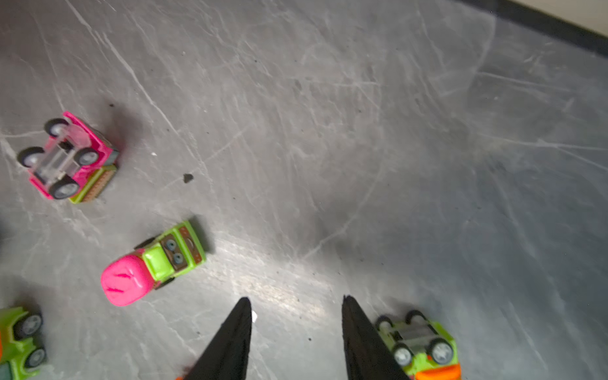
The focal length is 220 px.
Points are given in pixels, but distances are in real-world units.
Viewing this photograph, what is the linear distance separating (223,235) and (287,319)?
0.237 ft

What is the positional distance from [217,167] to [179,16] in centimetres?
10.3

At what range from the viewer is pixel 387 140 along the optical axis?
6.11 inches

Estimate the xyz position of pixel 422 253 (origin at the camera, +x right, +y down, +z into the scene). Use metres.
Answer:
(0.083, 0.041, 0.159)

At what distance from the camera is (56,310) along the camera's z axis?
15.8cm

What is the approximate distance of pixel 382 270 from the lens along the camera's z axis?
0.524ft

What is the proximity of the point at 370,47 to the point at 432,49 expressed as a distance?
4.3 cm

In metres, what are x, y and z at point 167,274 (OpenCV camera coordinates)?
(-0.081, 0.047, 0.129)

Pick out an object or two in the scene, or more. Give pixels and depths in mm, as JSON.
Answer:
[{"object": "lime-and-orange car", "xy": [422, 346], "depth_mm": 137}]

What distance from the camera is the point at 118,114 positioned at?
15.1 cm

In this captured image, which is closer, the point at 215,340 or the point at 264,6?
the point at 215,340

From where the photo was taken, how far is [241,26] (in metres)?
0.150

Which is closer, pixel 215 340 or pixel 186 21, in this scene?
pixel 215 340

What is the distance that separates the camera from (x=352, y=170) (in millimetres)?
156

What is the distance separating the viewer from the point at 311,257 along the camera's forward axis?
0.159 m

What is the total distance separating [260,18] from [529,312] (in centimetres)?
26.8

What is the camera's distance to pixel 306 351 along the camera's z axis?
0.162 m
